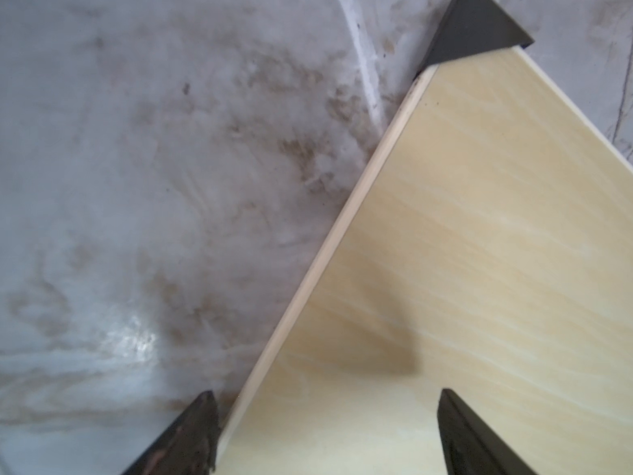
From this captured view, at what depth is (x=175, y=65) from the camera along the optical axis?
85mm

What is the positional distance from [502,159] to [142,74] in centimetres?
12.7

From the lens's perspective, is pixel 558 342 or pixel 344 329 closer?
pixel 344 329

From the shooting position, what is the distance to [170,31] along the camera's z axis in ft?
0.276

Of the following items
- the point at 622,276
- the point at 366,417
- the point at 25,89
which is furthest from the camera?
the point at 622,276

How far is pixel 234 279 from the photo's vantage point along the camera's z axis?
0.311ft

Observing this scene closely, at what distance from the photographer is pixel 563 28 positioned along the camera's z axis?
0.116 m

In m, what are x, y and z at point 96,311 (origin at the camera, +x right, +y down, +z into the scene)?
(-0.066, 0.021, 0.086)

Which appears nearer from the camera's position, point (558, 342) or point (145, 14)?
point (145, 14)

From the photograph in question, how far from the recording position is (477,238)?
0.346ft

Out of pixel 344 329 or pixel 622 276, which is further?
pixel 622 276

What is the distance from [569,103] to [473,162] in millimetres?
60

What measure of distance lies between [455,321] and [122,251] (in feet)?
0.393

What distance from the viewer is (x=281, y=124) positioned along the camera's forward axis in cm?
9.4

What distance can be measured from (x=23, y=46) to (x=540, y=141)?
0.564ft

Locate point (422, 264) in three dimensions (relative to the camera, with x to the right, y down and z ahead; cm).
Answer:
(4.1, 1.0, 10.2)

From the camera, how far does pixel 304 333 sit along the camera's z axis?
97mm

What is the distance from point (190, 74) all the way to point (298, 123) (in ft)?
0.113

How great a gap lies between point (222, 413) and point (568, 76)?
0.196 metres

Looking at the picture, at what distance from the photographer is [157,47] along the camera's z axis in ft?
0.274

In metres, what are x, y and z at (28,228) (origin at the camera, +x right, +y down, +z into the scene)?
(-0.079, -0.002, 0.081)

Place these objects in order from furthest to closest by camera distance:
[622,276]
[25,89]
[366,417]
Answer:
1. [622,276]
2. [366,417]
3. [25,89]

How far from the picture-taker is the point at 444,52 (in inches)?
3.91
